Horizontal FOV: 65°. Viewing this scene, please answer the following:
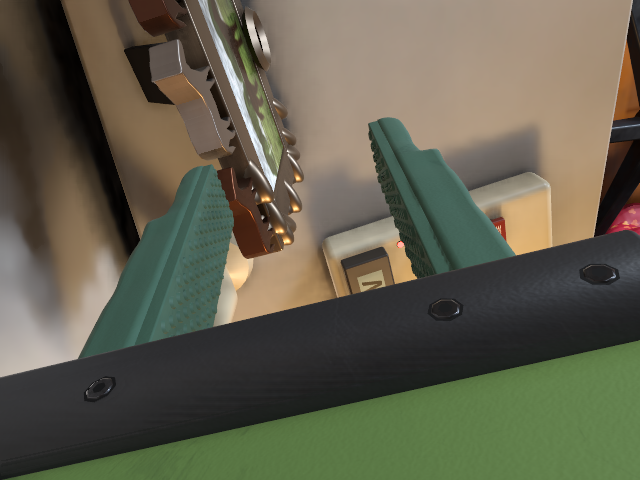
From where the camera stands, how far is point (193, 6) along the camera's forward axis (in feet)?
0.785

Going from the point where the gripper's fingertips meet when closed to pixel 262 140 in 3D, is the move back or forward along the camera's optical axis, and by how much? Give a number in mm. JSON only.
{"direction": "forward", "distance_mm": 136}

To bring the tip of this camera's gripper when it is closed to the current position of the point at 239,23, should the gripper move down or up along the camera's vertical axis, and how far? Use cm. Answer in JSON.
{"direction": "up", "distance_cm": 12.0}

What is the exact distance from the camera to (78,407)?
71 mm

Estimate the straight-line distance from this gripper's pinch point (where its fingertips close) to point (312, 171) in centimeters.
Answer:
25.3

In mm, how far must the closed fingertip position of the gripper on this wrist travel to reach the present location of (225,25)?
160

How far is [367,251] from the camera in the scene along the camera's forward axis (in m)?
0.438

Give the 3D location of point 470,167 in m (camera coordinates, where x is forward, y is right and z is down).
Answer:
(0.462, 0.137, -0.066)

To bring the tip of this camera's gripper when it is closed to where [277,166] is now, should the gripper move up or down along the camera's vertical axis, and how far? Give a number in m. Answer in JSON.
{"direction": "up", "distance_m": 0.026}

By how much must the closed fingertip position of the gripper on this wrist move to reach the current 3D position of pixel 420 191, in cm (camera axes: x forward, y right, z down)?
(-6.3, 3.2, 1.3)

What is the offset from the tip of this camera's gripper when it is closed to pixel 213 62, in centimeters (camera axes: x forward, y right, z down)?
(6.5, -4.5, -6.3)

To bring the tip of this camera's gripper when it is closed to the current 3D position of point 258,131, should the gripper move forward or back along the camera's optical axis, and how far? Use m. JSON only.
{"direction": "forward", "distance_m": 0.131}

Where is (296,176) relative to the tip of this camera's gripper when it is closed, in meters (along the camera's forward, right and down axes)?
(0.210, -0.010, -0.025)

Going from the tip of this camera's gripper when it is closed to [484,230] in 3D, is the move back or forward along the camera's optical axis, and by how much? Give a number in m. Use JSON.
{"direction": "back", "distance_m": 0.083}

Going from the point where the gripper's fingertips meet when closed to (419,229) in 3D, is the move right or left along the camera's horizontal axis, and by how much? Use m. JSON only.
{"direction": "right", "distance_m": 0.029}

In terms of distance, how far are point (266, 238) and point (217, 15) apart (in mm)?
130

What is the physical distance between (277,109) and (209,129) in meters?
0.159

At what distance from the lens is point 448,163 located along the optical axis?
45.6cm

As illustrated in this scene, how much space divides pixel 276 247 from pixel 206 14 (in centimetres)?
13.1

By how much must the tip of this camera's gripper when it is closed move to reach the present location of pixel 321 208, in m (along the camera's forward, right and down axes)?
(0.269, 0.009, -0.004)
